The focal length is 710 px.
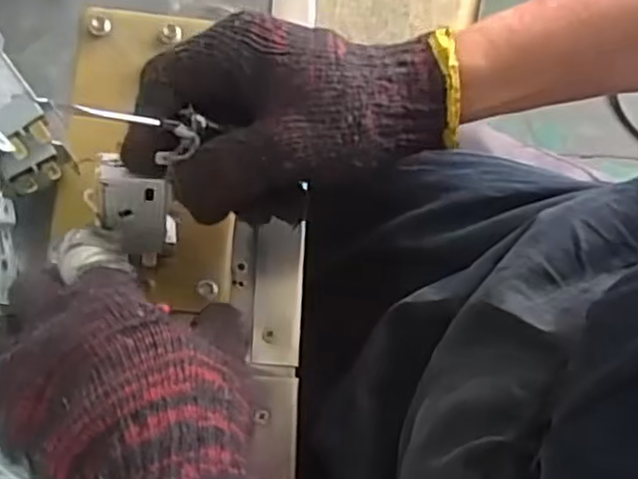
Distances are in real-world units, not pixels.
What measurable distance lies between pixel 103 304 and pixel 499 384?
207 mm

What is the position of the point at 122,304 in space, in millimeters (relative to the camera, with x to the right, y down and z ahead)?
(-78, 26, 277)

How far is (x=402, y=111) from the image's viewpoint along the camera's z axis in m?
0.313

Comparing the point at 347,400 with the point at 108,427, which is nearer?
the point at 108,427

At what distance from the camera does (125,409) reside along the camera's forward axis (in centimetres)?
25.2

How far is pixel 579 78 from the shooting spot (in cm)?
34.1

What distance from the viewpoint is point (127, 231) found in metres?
0.334

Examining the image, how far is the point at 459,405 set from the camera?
377 mm

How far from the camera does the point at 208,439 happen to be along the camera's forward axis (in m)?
0.250

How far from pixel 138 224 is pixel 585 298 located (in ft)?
0.778

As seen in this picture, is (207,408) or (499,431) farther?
(499,431)

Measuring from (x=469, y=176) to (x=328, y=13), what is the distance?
0.922 m

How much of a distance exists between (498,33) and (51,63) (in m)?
0.251

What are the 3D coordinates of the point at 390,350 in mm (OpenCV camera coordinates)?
(45, 72, 459)

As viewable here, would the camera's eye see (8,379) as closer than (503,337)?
Yes

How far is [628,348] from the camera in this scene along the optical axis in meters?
0.283

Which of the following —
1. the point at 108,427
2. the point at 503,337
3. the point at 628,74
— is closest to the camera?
the point at 108,427

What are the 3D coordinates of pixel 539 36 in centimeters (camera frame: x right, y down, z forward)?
(9.3, -8.5, 31.9)

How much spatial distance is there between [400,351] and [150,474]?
9.57 inches

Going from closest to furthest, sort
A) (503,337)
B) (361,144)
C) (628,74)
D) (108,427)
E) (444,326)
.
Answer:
(108,427) → (361,144) → (628,74) → (503,337) → (444,326)

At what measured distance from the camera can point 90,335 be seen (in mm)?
268

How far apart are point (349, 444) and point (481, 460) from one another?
0.354 feet

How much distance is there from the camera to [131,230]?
0.334 meters
